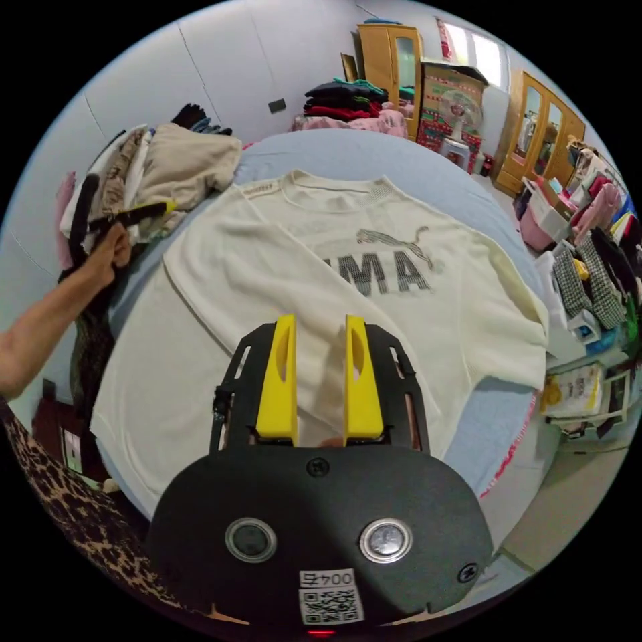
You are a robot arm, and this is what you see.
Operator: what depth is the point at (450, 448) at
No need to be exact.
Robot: 148 millimetres
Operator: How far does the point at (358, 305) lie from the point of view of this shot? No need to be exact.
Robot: 213 millimetres
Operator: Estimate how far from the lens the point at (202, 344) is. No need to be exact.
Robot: 232 millimetres
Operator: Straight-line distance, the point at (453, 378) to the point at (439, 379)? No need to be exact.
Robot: 17 millimetres
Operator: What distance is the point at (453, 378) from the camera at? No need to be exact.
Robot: 169 millimetres
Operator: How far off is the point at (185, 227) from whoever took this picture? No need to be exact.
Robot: 366 millimetres
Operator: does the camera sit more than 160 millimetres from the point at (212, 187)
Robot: yep
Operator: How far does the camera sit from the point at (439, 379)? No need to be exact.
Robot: 172 millimetres
